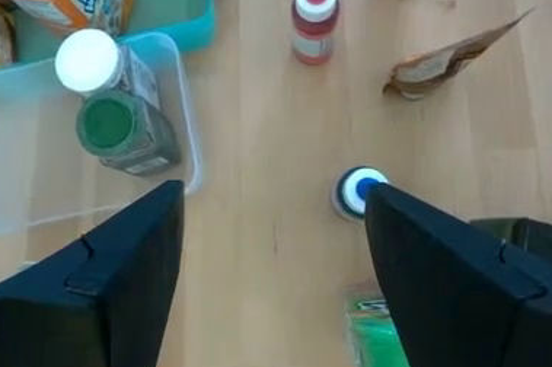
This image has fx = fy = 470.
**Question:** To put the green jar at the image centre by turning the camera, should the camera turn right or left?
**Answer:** left

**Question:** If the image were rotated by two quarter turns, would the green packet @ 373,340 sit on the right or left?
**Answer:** left

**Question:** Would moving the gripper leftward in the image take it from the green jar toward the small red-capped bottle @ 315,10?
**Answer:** no

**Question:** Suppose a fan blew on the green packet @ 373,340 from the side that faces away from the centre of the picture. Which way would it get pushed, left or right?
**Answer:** left

